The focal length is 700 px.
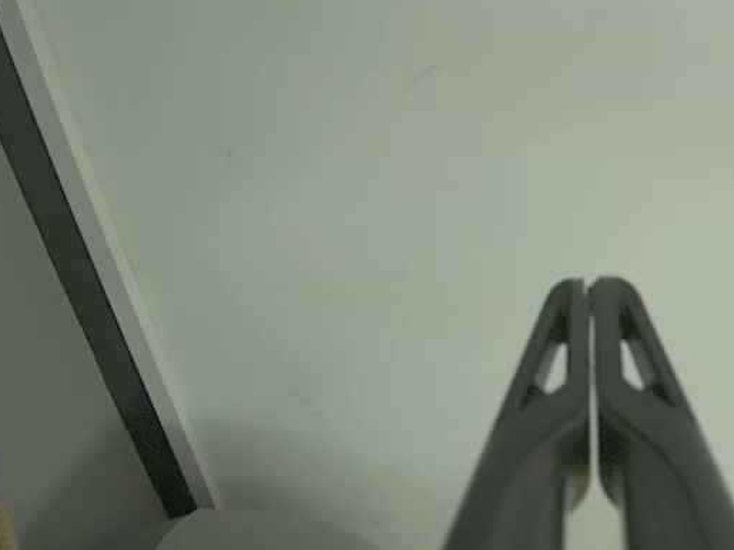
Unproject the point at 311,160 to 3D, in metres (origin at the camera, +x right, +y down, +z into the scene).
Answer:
(-0.045, -0.100, 0.634)

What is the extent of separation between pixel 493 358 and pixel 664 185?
0.836 feet

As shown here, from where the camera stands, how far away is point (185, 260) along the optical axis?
28.98 inches

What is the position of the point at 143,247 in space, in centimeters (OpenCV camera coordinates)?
(-20.4, -2.8, 74.2)

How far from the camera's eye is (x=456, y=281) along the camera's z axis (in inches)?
26.20

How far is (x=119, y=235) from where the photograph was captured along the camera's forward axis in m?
0.74

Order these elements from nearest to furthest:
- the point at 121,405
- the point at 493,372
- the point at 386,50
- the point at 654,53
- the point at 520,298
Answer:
1. the point at 654,53
2. the point at 386,50
3. the point at 520,298
4. the point at 493,372
5. the point at 121,405

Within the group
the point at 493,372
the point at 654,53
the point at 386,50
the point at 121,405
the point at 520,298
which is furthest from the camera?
the point at 121,405

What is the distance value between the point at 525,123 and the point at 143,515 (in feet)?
2.19

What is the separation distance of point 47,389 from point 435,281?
392mm

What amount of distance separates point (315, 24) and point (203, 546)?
50.3 cm

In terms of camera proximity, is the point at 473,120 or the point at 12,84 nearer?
the point at 473,120

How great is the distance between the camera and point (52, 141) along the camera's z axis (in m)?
0.69

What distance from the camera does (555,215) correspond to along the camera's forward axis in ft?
1.96

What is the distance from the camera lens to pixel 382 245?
0.67m

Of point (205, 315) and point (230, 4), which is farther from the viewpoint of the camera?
point (205, 315)

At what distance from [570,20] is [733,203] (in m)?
0.21

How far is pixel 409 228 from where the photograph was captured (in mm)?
647

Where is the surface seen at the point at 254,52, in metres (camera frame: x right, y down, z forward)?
(-0.086, -0.179, 0.592)

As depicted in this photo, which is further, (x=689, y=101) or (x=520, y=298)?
(x=520, y=298)

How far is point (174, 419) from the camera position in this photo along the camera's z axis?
862mm

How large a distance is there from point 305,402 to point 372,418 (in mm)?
74

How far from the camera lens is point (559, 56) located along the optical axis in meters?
0.52
